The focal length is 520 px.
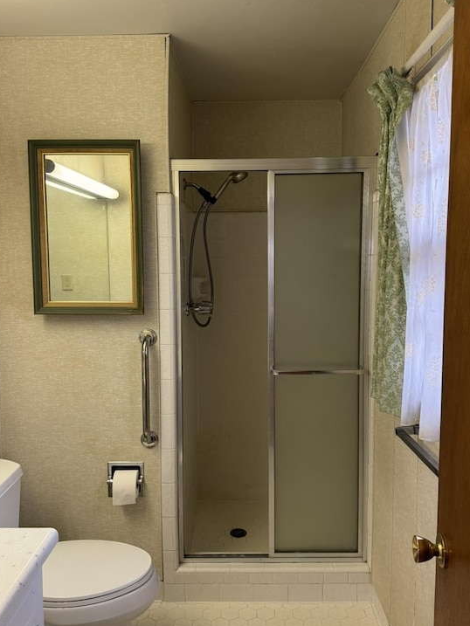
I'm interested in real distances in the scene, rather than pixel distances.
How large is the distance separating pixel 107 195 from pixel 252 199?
115 centimetres

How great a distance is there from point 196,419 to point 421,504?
176cm

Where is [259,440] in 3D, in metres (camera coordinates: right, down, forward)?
(0.15, 0.81, 3.33)

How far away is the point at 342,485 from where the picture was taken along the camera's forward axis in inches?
96.4

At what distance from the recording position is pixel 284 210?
2339 millimetres

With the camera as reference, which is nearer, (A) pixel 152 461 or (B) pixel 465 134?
(B) pixel 465 134

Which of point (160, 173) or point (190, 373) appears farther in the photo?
point (190, 373)

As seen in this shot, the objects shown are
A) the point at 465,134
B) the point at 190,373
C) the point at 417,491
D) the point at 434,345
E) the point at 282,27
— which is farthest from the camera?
the point at 190,373

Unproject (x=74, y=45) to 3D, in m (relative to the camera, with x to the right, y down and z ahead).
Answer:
(-0.68, -1.13, 2.22)

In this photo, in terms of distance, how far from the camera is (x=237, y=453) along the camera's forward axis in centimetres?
332

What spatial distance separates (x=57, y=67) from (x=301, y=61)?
1130mm

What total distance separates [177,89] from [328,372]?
1.55 meters

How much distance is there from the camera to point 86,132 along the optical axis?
224cm

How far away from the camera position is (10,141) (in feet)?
7.39

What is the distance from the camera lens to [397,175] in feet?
5.56

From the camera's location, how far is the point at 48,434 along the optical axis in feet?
7.77

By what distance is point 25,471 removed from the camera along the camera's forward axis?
2.38 metres

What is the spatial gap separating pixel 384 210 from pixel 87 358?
4.64 ft

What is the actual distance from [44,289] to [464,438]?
1.88 metres

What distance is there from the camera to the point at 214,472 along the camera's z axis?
3329 mm

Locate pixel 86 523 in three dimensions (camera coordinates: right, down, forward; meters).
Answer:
(-0.68, 0.96, 2.40)

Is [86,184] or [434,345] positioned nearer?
[434,345]

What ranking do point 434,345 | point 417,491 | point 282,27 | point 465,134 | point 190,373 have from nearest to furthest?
point 465,134 < point 434,345 < point 417,491 < point 282,27 < point 190,373
